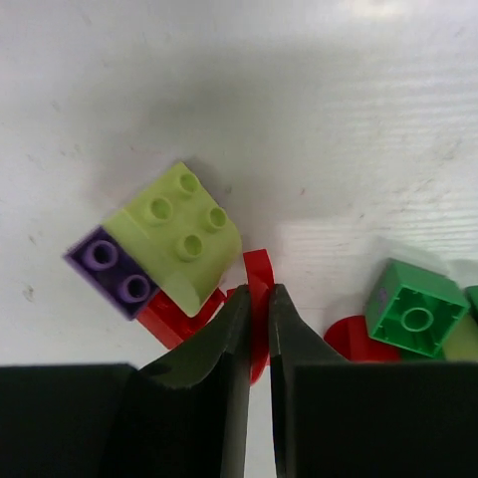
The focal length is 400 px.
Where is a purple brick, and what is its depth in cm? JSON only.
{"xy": [97, 258], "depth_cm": 13.2}
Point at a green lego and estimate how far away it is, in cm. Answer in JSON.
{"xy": [173, 229], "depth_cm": 13.5}
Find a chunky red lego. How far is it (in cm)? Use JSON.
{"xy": [162, 318], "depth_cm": 16.5}
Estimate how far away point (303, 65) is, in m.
0.15
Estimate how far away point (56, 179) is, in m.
0.18
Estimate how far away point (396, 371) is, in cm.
3.3
